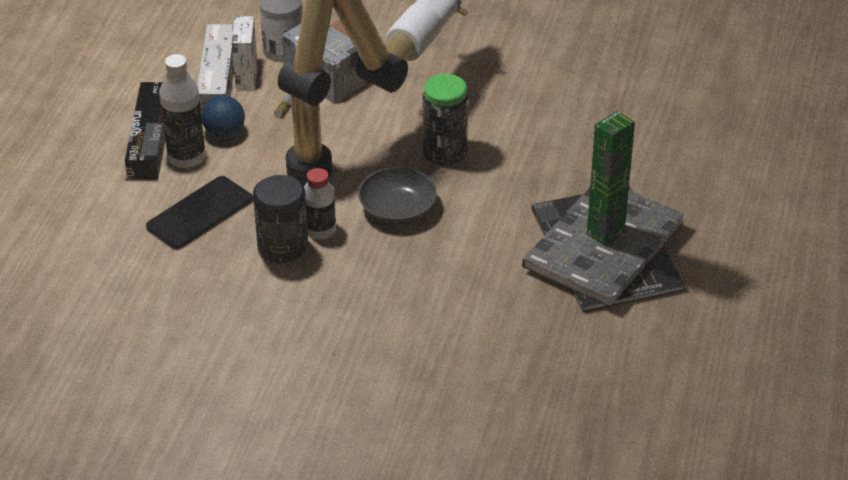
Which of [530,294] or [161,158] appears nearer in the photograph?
[530,294]

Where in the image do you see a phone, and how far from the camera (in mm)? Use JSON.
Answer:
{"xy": [199, 212], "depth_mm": 2802}

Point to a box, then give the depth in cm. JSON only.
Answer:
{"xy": [216, 63], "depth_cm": 301.5}

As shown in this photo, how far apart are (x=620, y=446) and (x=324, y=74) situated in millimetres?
699

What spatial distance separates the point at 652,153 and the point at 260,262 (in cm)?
63.2

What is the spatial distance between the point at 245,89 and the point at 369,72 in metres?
0.300

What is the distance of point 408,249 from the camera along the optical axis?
275.4cm

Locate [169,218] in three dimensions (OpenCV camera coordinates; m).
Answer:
(-0.374, -0.032, 2.792)

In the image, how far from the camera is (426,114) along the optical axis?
2835 mm

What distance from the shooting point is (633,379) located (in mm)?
2565

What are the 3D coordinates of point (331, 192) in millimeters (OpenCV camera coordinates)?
(-133, -68, 2730)

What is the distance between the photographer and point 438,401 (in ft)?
8.323

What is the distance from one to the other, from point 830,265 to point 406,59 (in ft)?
2.270

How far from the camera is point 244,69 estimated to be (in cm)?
299.6

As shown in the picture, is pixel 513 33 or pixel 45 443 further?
pixel 513 33

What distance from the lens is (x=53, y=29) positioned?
10.322 ft

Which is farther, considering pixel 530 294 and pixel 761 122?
pixel 761 122

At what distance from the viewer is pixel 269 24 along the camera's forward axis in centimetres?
303.3

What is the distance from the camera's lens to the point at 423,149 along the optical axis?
2894 millimetres
